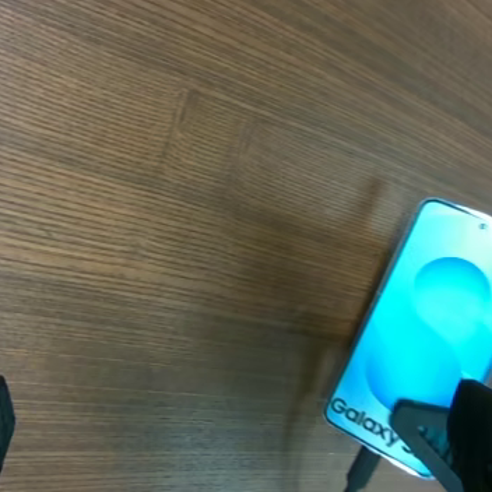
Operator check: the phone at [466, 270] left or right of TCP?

right

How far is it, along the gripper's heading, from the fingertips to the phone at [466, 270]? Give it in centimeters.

13.3 cm

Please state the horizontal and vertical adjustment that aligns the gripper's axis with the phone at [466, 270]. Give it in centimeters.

right: 11.8 cm, down: 4.4 cm

